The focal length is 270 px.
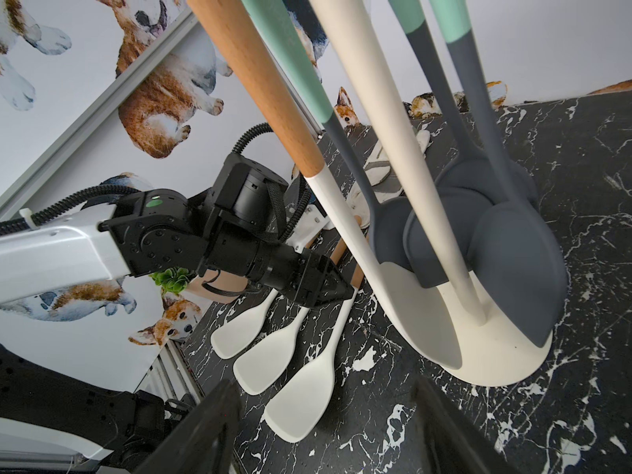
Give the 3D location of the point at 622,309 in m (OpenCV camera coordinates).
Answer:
(0.304, 0.067, 0.249)

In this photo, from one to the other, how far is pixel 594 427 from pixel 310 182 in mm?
319

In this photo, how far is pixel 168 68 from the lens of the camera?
624 mm

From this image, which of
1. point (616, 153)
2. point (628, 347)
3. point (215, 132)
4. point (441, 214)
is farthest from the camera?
point (215, 132)

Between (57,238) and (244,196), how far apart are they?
150 mm

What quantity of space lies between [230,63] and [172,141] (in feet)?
2.102

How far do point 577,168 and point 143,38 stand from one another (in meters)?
0.829

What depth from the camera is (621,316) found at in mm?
247

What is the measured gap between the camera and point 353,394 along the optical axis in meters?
0.365

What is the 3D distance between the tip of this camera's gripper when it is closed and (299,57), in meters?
0.154

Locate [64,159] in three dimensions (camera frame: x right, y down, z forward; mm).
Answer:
(-497, -143, 547)

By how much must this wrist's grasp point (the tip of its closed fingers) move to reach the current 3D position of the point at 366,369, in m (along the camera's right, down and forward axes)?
(0.068, 0.125, 0.279)

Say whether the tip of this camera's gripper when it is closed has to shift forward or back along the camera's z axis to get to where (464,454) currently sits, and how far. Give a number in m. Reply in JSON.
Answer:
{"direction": "back", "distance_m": 0.031}

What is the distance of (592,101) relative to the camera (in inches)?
14.84

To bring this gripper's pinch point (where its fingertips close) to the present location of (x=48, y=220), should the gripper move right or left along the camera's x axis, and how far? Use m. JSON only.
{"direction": "left", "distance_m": 0.239}

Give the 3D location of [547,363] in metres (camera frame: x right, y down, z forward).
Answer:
(0.239, 0.121, 0.262)

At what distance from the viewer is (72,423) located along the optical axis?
31.9 centimetres

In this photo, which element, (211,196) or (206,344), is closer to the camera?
(211,196)

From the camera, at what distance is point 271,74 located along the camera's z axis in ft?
0.386

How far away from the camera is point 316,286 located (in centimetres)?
33.0

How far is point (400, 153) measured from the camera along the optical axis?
6.17 inches

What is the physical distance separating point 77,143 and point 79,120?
4.2 cm

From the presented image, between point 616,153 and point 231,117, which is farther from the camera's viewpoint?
point 231,117

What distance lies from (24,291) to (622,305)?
1.789 feet

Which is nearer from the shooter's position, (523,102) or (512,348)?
(512,348)

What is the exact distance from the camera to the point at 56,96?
0.536 meters

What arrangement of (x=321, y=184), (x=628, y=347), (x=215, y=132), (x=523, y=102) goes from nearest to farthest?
(x=321, y=184) < (x=628, y=347) < (x=523, y=102) < (x=215, y=132)
